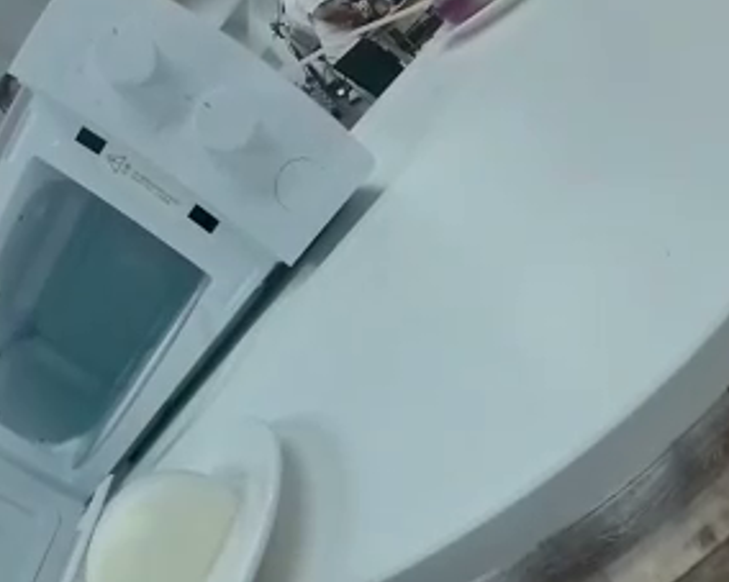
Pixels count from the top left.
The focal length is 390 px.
Relative to the spot at (x=488, y=493), the spot at (x=39, y=362) is further back by 32.9 cm.
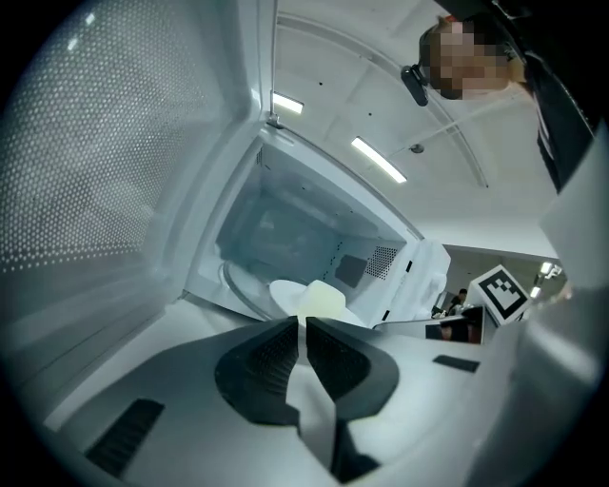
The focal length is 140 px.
Relative to the spot at (x=347, y=342), the spot at (x=338, y=127) is further back by 280.3 cm.
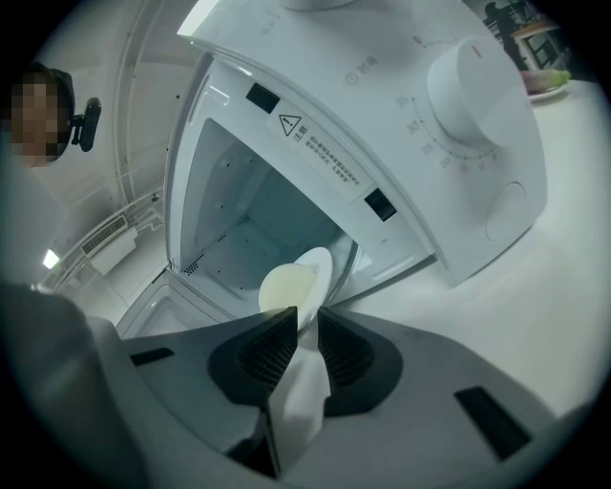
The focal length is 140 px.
Relative to the spot at (x=359, y=237), the spot at (x=344, y=262) is further back by 4.1 cm.
